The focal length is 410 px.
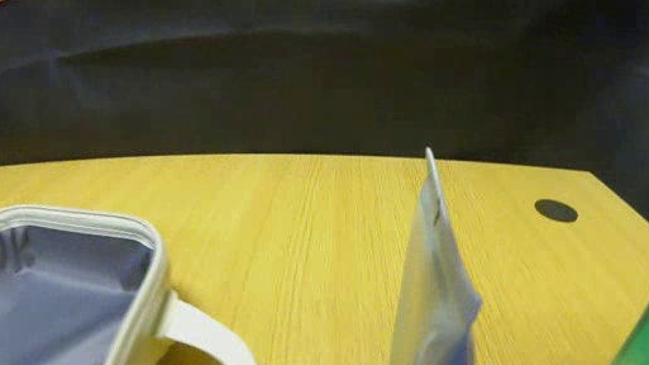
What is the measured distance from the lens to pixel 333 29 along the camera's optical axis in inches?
17.37

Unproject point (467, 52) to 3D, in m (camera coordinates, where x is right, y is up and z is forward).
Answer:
(0.159, 0.183, 0.441)

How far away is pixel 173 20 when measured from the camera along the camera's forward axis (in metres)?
0.443

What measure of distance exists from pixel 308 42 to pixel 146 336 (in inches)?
15.27

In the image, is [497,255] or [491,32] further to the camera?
[491,32]

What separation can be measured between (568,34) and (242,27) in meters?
0.397

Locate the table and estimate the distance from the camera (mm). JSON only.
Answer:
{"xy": [309, 230], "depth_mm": 363}

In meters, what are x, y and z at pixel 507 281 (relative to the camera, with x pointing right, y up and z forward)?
(0.144, -0.088, 0.285)

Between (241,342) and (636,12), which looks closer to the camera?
(241,342)

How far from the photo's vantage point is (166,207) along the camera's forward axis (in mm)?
406

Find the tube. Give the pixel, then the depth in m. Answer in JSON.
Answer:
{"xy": [647, 356], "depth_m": 0.114}

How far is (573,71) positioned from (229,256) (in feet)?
1.554

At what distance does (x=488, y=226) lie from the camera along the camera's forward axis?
0.367 meters

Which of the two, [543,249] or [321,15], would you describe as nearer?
[543,249]

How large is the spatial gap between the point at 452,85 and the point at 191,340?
0.419 meters

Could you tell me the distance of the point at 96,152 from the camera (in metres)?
0.536

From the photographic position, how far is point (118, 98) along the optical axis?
1.621 ft

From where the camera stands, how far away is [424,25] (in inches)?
16.92

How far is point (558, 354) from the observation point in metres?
0.207
